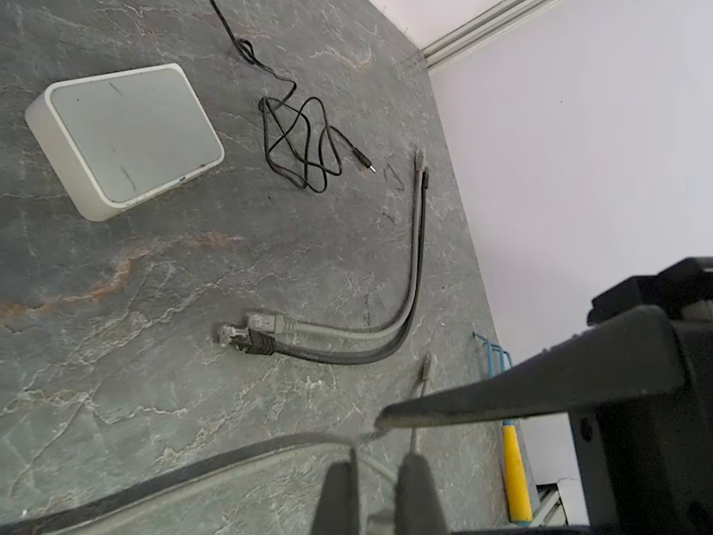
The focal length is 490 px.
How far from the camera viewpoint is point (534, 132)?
0.820 m

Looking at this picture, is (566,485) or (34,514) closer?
(34,514)

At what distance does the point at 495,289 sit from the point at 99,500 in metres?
0.686

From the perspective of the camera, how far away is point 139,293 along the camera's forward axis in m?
0.290

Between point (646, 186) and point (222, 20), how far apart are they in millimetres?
650

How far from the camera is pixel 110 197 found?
0.264 meters

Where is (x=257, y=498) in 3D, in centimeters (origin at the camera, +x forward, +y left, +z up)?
(32.4, 6.1, -13.1)

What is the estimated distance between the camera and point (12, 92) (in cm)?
25.6

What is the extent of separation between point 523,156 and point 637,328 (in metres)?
0.755

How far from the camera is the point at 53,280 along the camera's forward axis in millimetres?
252

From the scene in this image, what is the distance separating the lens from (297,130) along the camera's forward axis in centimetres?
46.5

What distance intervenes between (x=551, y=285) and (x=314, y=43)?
0.512 m

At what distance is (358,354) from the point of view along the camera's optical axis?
45.1 centimetres

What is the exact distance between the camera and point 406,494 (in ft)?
0.277

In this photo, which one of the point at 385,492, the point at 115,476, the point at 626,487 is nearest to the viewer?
the point at 626,487

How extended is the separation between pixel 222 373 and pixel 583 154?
2.233ft

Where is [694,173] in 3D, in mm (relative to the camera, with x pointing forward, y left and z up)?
(695, -489, 128)

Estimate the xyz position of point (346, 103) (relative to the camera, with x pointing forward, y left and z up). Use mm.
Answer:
(564, 11, 181)

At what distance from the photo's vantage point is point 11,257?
0.240 metres

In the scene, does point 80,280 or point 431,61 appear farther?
point 431,61

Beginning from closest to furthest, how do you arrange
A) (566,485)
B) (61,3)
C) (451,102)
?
(61,3) < (566,485) < (451,102)

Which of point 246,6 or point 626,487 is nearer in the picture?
point 626,487

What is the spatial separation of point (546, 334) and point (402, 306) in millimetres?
359
